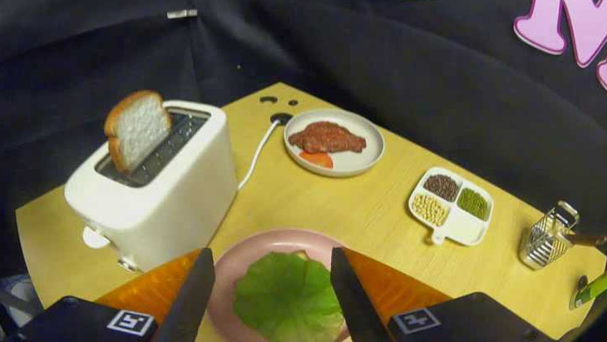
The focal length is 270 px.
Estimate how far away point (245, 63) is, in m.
0.871
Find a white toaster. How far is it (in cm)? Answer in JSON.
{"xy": [158, 194], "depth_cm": 23.2}
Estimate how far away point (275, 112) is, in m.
0.667
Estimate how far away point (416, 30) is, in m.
0.453
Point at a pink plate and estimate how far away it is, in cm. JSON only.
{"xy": [258, 250], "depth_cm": 32.5}
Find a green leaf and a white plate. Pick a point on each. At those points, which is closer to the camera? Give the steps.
Green leaf: at (289, 302), depth ≈ 24.3 cm
White plate: at (357, 161), depth ≈ 51.1 cm
Depths: 24.3 < 51.1
Closer: green leaf
